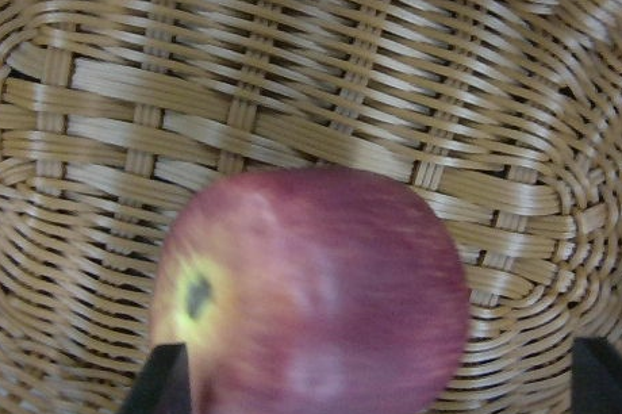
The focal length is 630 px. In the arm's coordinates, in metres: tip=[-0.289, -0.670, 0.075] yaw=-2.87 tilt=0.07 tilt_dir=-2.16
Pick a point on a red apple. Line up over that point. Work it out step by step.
Red apple: pixel (314, 311)
Going straight down, the gripper lands at: (376, 355)
Offset right in the image ≈ -0.016 m
Offset up in the image ≈ 0.014 m
Image right, in the arm's axes = (cos(yaw), sin(yaw)) = (cos(-2.87), sin(-2.87)) = (-0.963, -0.268)
Image up, in the arm's axes = (-sin(yaw), cos(yaw)) = (0.268, -0.963)
Move = offset right * image right + offset up * image up = -0.016 * (-0.963, -0.268) + 0.014 * (0.268, -0.963) = (0.019, -0.009) m
Target = tip + move = (-0.289, -0.670) + (0.019, -0.009) = (-0.270, -0.679) m
Length of the move = sqrt(0.019^2 + (-0.009)^2) = 0.021 m
Already lined up (within 0.02 m)? 0.021 >= 0.02, so no
